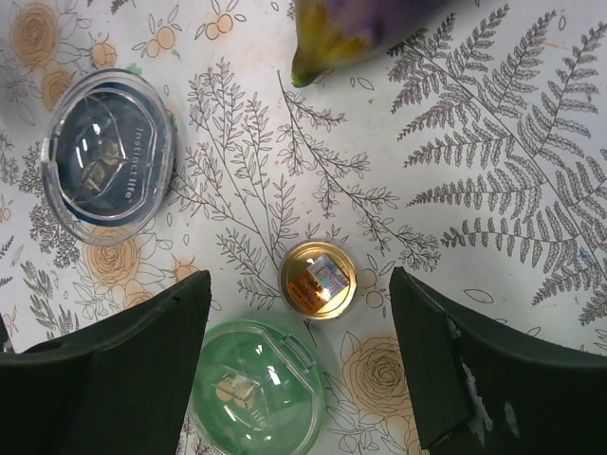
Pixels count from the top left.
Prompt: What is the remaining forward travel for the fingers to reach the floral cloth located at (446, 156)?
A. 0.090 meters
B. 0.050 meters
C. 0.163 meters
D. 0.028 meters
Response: B. 0.050 meters

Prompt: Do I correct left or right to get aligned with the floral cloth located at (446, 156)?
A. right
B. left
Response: A. right

